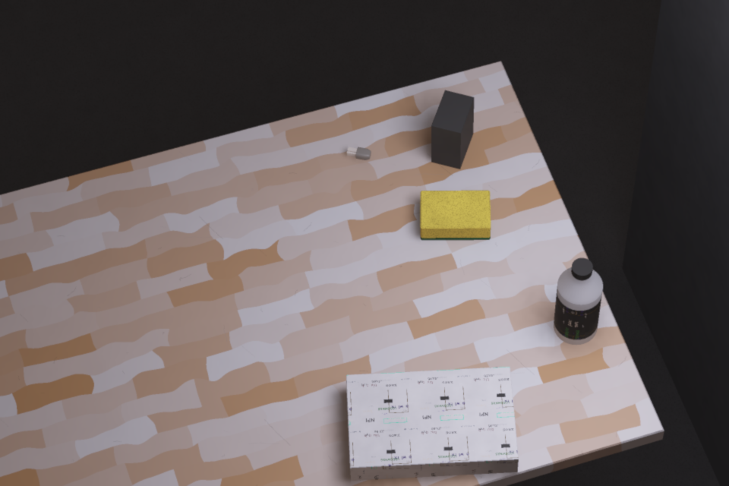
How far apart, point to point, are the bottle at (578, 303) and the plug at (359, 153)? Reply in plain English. roughly 0.48 metres
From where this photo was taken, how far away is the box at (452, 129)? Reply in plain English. Somewhere near 3.11 metres.
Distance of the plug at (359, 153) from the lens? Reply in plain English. About 3.20 metres.
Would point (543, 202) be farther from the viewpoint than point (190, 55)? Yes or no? No.
